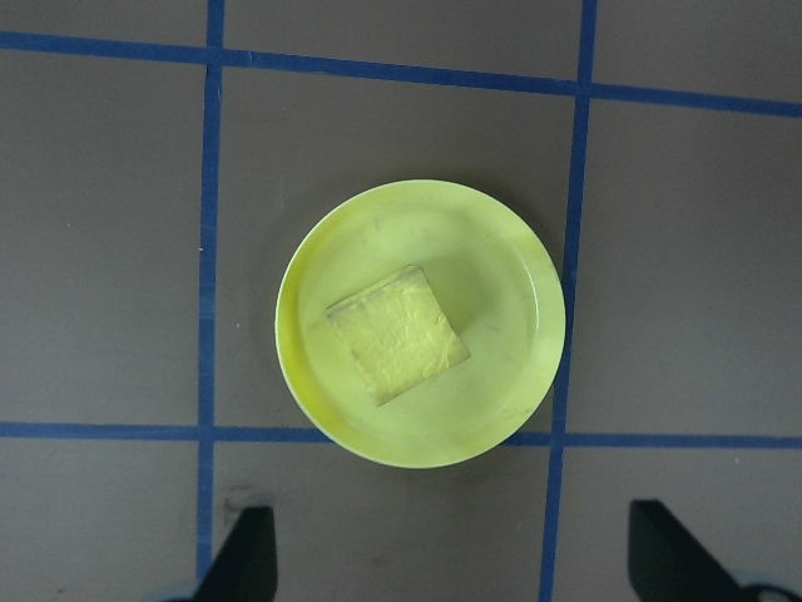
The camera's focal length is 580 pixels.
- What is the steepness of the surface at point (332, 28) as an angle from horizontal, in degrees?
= 0
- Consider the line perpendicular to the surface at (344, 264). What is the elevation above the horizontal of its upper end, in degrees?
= 86
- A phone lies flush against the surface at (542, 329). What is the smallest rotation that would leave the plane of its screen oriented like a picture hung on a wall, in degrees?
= 58
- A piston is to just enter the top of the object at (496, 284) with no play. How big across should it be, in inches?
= 6.9
